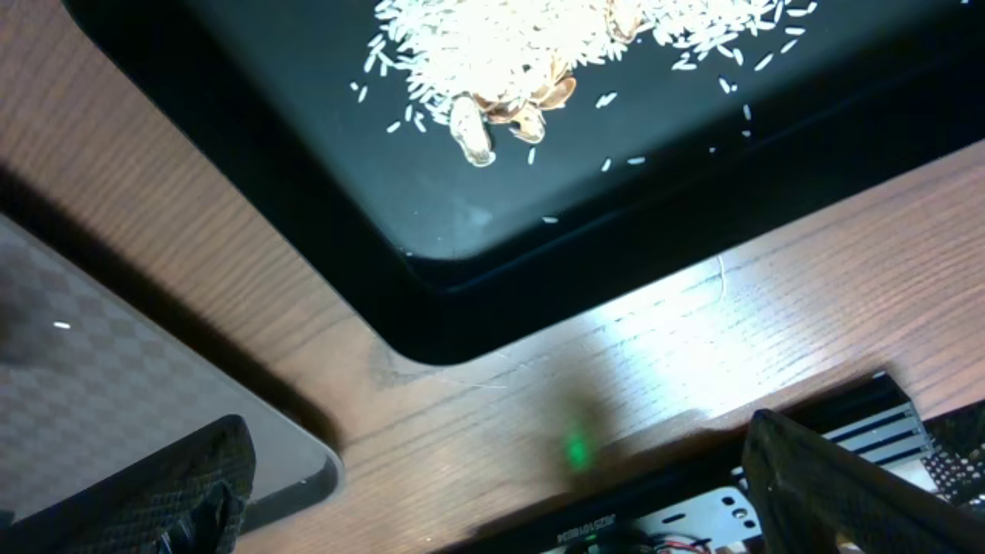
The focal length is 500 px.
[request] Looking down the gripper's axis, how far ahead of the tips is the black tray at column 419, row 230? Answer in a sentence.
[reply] The forward offset of the black tray at column 419, row 230 from the gripper's fingertips along the gripper's pointing direction is 13.6 cm.
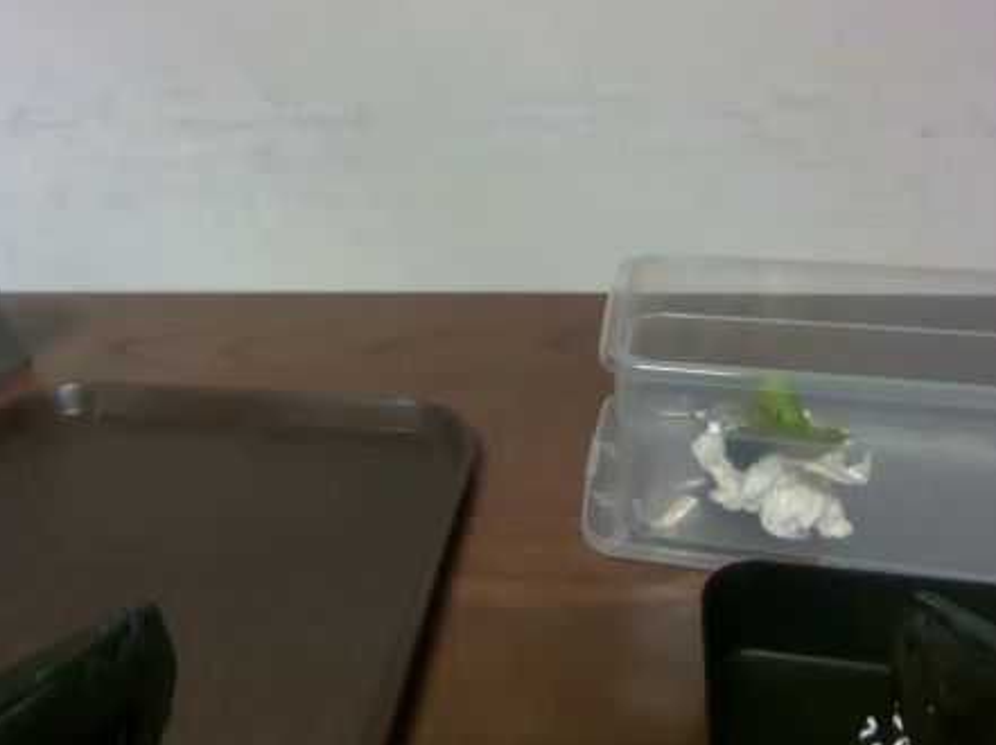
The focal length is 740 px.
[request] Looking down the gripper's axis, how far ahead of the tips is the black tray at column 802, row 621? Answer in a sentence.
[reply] The forward offset of the black tray at column 802, row 621 from the gripper's fingertips along the gripper's pointing direction is 15.3 cm.
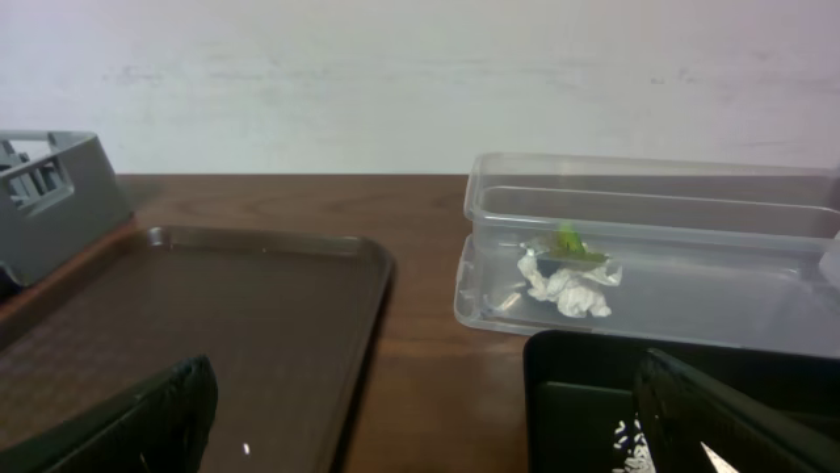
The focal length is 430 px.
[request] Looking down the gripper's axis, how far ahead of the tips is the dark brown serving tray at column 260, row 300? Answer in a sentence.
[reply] The forward offset of the dark brown serving tray at column 260, row 300 from the gripper's fingertips along the gripper's pointing direction is 24.4 cm.
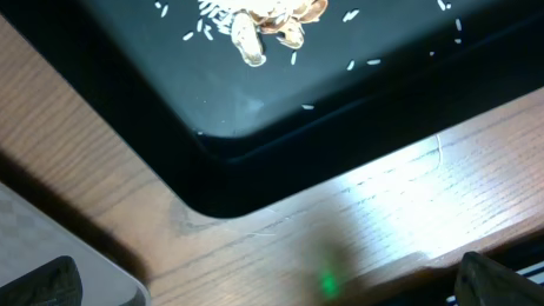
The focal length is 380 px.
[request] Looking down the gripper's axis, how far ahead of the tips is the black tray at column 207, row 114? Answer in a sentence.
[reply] The forward offset of the black tray at column 207, row 114 from the gripper's fingertips along the gripper's pointing direction is 13.6 cm.
